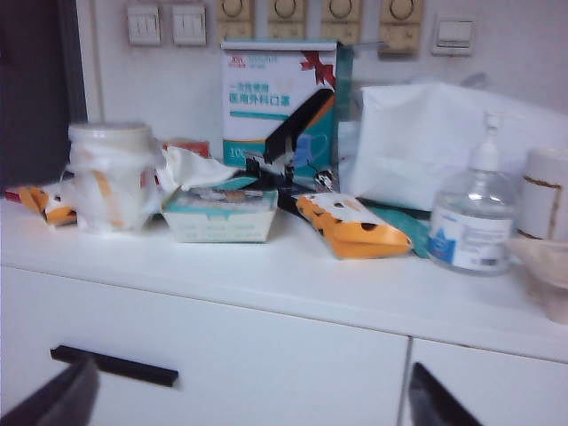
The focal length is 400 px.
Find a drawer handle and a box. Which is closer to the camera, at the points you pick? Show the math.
Drawer handle: at (122, 367), depth ≈ 42.1 cm
Box: at (287, 89), depth ≈ 78.0 cm
Compare the depths: 42.1 < 78.0
Closer: drawer handle
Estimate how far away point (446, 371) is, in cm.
33.5
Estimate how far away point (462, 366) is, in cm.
33.0
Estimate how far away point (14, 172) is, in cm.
102.1
